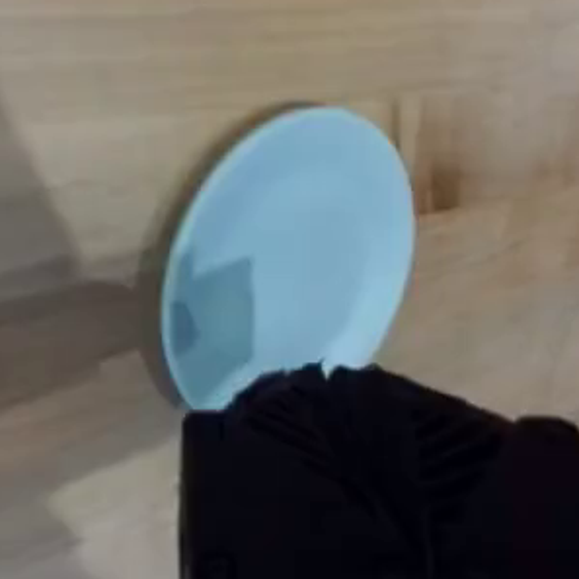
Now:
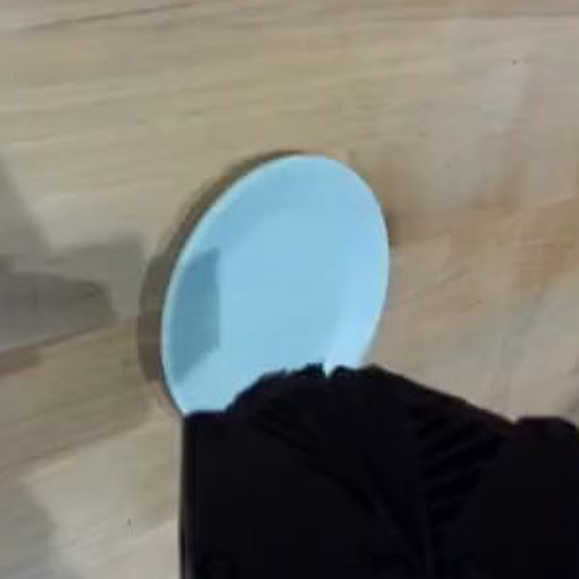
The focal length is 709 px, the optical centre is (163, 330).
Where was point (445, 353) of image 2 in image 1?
[495, 329]
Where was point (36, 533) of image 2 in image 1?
[79, 493]
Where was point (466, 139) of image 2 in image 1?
[535, 98]
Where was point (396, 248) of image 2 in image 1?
[451, 213]
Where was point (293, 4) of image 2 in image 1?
out of view
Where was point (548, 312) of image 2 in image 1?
out of view
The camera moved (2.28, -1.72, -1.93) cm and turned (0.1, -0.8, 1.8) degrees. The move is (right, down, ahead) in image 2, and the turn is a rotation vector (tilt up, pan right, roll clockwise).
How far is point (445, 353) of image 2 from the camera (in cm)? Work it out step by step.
In image 1: (495, 329)
Lens distortion: small
Without the rotation = (495, 329) rotated by (-0.1, 0.8, -1.8) degrees = (507, 320)
Disparity in x = 507 - 445 = 62 px
Pixels from centre = 507 - 163 = 344 px
Depth = (focal length * move right - pixels from centre * move ahead) / disparity = (709 * 2.28 - 344 * (-1.93)) / 62 = (1616.52 - (-663.92)) / 62 = 2280.44 / 62 = 36.8 cm
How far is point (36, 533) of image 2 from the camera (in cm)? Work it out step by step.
In image 1: (79, 493)
Lens distortion: small
Without the rotation = (79, 493) rotated by (-0.1, 0.8, -1.8) degrees = (94, 496)
Disparity in x = 94 - 36 = 58 px
Pixels from centre = 94 - 163 = -69 px
Depth = (focal length * move right - pixels from centre * move ahead) / disparity = (709 * 2.28 - (-69) * (-1.93)) / 58 = (1616.52 - 133.17) / 58 = 1483.35 / 58 = 25.6 cm
